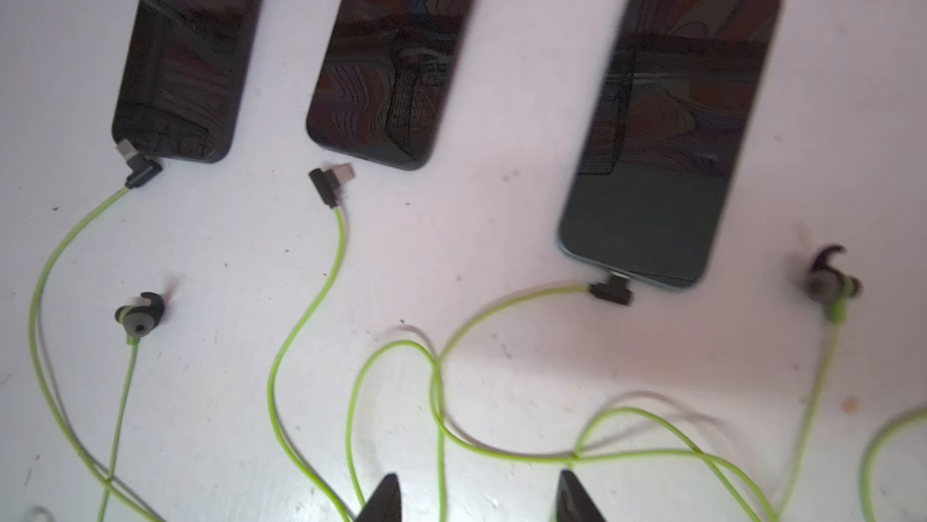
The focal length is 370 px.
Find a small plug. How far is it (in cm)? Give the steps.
Location: (329, 180)
Opposite edges: (318, 192), (354, 171)
Apparent span = sqrt((354 - 318)**2 + (192 - 171)**2) = 42 px
Physical span ~ 2.1 cm
Distance from the camera = focal length * physical span / apparent span = 370 * 2.1 / 42 = 18.5 cm
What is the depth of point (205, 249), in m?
0.21
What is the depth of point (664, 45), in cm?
18.6
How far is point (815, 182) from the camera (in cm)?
17.9
